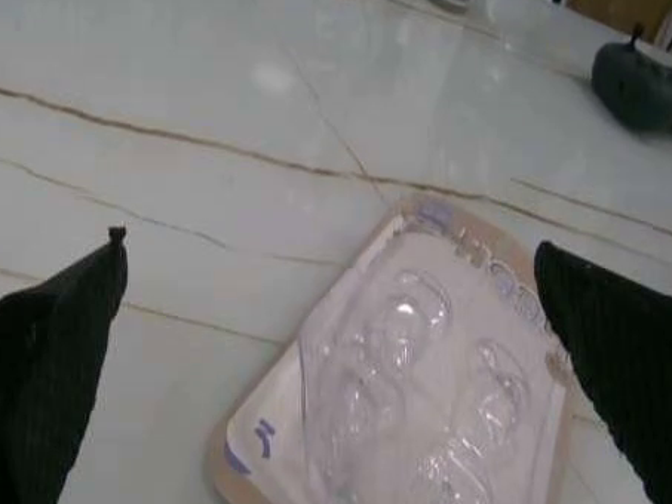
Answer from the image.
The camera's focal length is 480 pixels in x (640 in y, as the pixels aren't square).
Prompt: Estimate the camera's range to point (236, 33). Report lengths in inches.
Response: About 14.0 inches

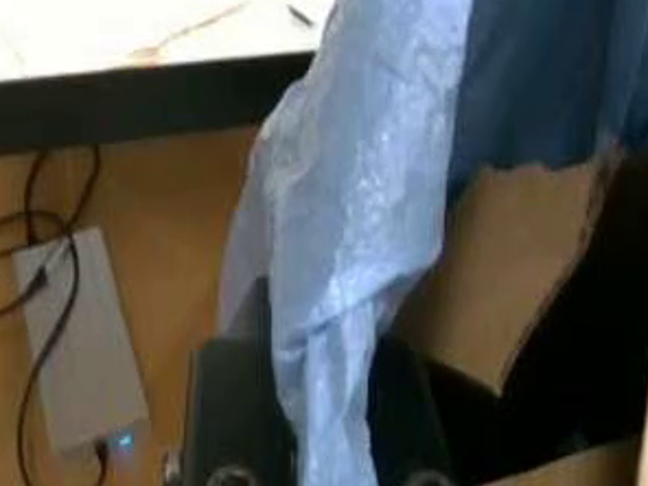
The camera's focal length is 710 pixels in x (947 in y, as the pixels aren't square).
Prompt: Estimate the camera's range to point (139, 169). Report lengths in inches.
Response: About 45.3 inches

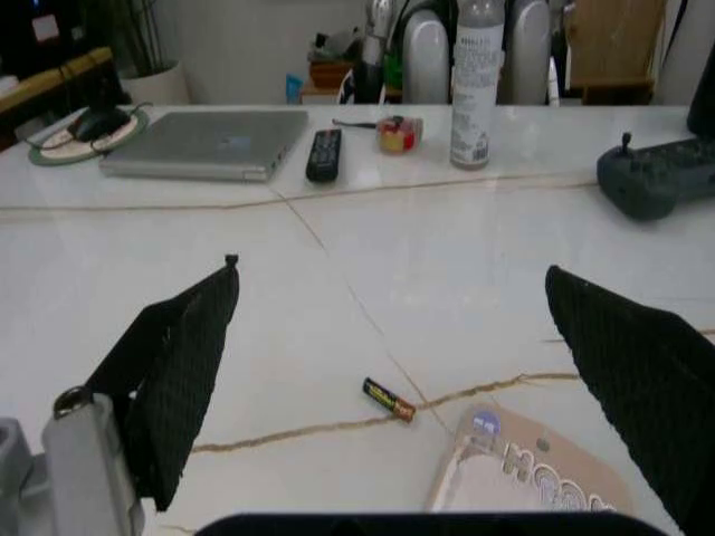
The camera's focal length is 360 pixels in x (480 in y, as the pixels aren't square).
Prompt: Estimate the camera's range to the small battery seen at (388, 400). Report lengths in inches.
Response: About 10.9 inches

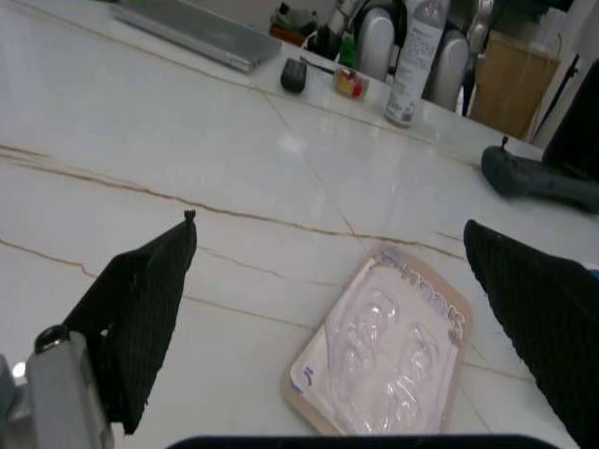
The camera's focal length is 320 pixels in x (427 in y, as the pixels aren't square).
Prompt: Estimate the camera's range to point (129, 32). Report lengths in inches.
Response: About 23.3 inches

